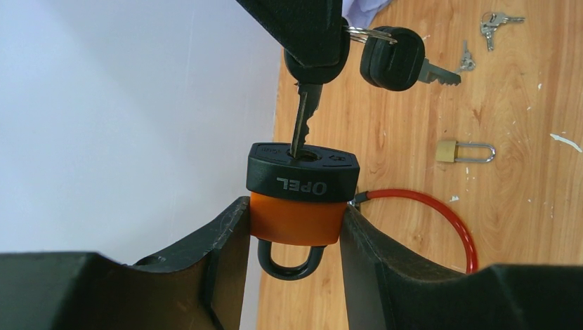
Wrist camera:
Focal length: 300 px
Does the point at (139,45) appear closer to the camera than the point at (27,112) in this picture?
no

Give me the range from the camera to the point at (414,217). Roughly is fine.
around 46 cm

Depth of the point at (528,126) from the viewer? Roughly is fine.
around 35 cm

distance from camera to the point at (139,29)? Roughly is fine.
around 61 cm

How much distance separates the camera from the point at (570,284)? Roughly is fine.
around 3 cm

